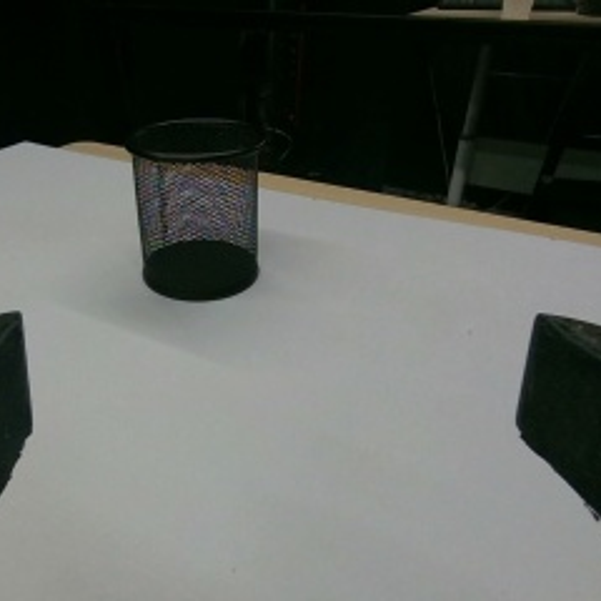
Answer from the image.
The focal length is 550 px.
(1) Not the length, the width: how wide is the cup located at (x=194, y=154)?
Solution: 7.4 cm
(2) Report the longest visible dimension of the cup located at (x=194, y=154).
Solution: 12.2 cm
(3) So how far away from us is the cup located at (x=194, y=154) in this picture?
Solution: 30.8 cm
